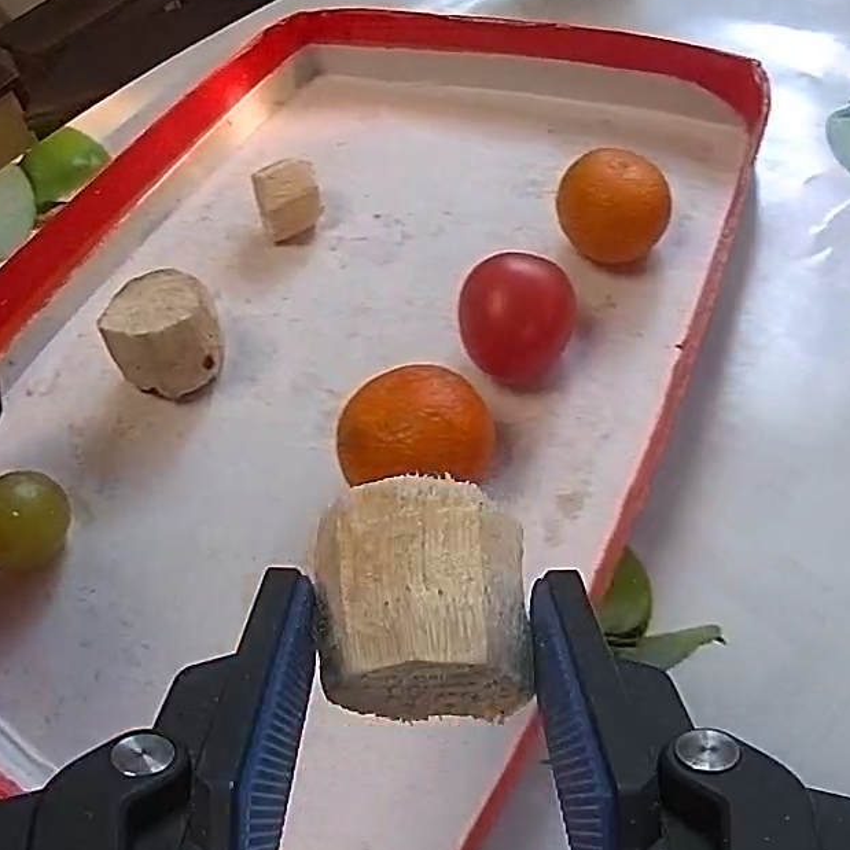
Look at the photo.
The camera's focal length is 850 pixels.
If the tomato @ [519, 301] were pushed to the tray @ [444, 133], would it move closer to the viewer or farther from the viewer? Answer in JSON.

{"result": "farther"}

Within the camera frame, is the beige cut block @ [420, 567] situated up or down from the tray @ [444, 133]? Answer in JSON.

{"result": "down"}

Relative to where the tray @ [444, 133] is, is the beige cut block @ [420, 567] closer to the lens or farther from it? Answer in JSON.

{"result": "closer"}

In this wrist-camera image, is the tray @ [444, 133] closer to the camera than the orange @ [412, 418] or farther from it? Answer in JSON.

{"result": "farther"}

